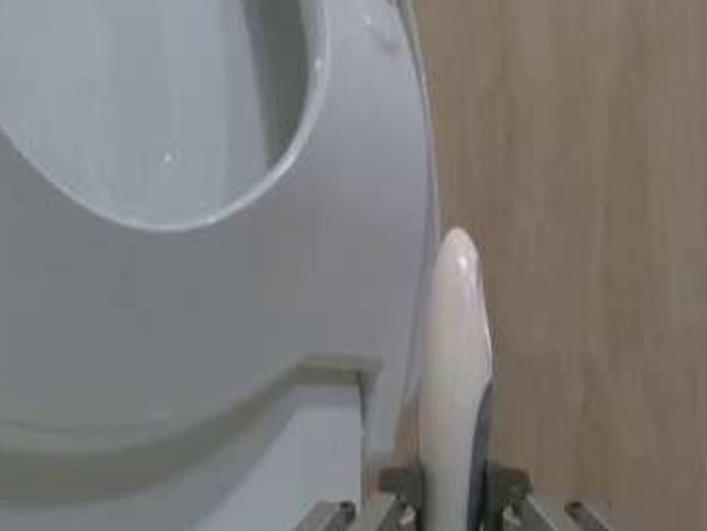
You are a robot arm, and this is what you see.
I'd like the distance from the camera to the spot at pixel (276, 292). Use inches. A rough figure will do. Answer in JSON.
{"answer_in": 13}

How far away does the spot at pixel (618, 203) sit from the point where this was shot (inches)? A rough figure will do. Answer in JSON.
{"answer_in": 25}

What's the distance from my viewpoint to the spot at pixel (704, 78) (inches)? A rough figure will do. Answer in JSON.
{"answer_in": 23}

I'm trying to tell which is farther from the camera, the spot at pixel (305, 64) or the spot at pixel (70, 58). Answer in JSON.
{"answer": "spot at pixel (305, 64)"}

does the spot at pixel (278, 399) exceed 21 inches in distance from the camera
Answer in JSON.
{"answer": false}

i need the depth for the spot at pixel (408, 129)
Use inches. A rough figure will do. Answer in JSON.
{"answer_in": 16}

